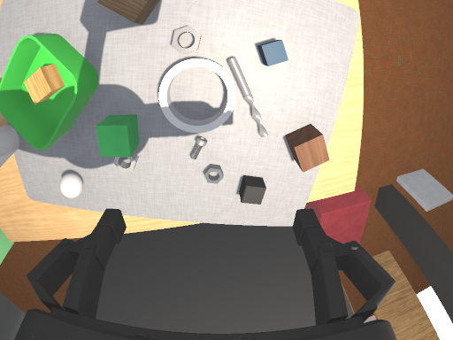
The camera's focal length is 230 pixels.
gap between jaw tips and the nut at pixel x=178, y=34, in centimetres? 22.5
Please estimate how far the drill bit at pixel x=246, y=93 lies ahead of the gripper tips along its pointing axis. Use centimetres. 20.4
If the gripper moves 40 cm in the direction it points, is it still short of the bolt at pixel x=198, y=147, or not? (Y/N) N.
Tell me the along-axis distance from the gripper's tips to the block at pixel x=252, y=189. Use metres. 0.185
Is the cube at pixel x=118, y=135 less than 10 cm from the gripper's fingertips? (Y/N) N.
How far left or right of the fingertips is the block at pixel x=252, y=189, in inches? right by 2.0
